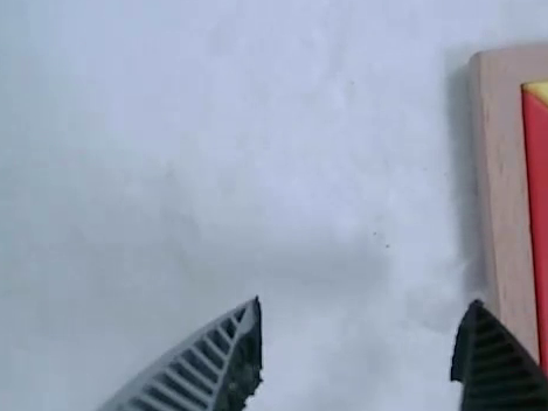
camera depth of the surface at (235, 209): 14.4 cm.
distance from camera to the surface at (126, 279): 14.8 cm.
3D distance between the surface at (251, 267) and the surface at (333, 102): 4.9 cm.
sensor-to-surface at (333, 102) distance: 13.9 cm.
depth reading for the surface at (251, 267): 14.5 cm.
